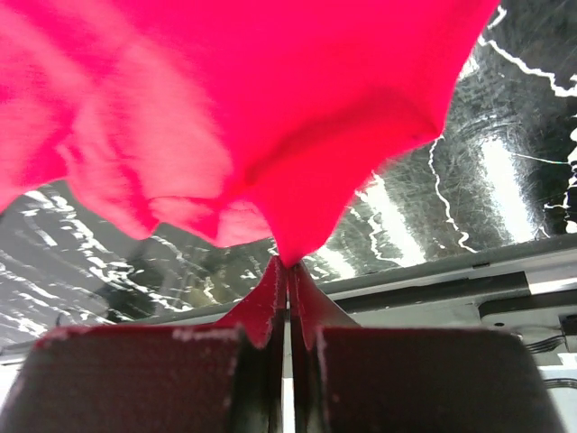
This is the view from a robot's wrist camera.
Let me check the distance from pixel <393, 39> to pixel <167, 73>.
Options: 5.6 centimeters | 9.0 centimeters

9.0 centimeters

Let me check the distance from pixel <180, 145> to pixel <290, 129>.
Options: 1.4 centimeters | 0.7 centimeters | 2.8 centimeters | 5.7 centimeters

5.7 centimeters

Let me check the distance from pixel <438, 281> to pixel <59, 22>.
Options: 25.3 centimeters | 15.6 centimeters

25.3 centimeters

